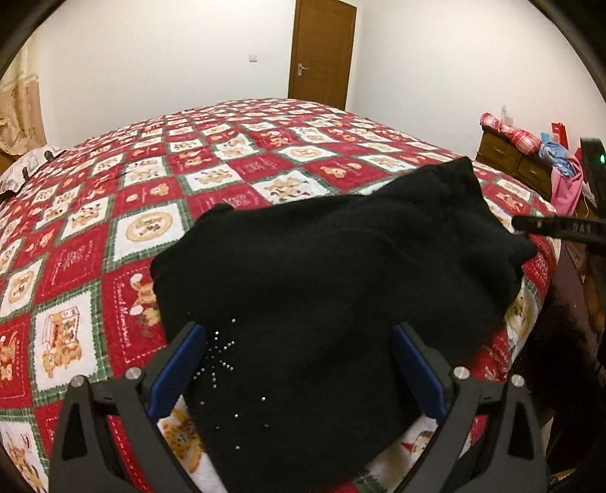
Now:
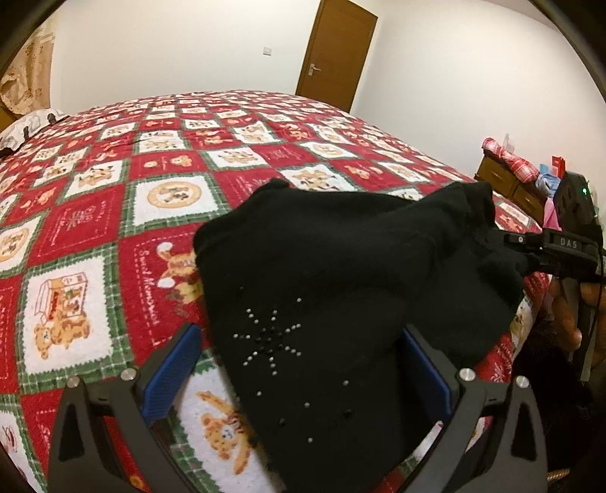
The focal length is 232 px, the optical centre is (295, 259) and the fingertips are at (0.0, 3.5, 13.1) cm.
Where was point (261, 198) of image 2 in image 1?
[200, 227]
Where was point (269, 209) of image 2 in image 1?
[206, 236]
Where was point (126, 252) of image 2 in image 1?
[107, 286]
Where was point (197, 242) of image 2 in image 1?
[153, 273]
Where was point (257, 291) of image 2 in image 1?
[202, 312]
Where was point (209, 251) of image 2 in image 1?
[162, 280]
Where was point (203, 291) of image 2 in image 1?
[160, 315]
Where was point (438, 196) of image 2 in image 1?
[400, 184]
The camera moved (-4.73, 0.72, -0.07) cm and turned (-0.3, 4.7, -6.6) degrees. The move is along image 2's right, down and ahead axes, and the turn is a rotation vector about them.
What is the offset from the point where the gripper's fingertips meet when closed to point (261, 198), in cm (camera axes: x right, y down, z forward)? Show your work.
Same point in image 1: (200, 227)
Lens distortion: too large to triangulate
Depth by eye: about 13.0 cm
Right of the camera = (x - centre x) * depth / focal length = (261 - 295) * 13.0 / 232 = -1.9 cm
Down from the camera = (y - centre y) * depth / focal length = (198 - 259) * 13.0 / 232 = -3.4 cm
From the fingertips = (right, down, depth) - fingertips = (-1.9, -3.4, 13.0) - (0.0, 3.5, 13.1) = (-1.9, -6.9, -0.1) cm
Between the fingers? no
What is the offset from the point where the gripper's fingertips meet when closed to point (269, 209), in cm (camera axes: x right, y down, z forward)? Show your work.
Same point in image 1: (206, 236)
Lens distortion: small
With the camera's turn undone = (206, 236) rotated by (0.3, -4.7, 6.6) degrees = (187, 222)
Disparity in x = 187 - 269 = -82 px
Pixels from centre = 187 - 295 = -108 px
Depth = (focal length * move right - pixels from centre * move ahead) / disparity = (232 * (-4.73) - (-108) * (-0.07)) / (-82) = (-1097.36 - 7.56) / (-82) = -1104.92 / (-82) = 13.5 cm
Right of the camera = (x - centre x) * depth / focal length = (269 - 295) * 13.5 / 232 = -1.5 cm
Down from the camera = (y - centre y) * depth / focal length = (209 - 259) * 13.5 / 232 = -2.9 cm
From the fingertips = (right, down, depth) - fingertips = (-1.5, -2.9, 13.5) - (0.0, 3.5, 13.1) = (-1.5, -6.4, 0.4) cm
Between the fingers? no
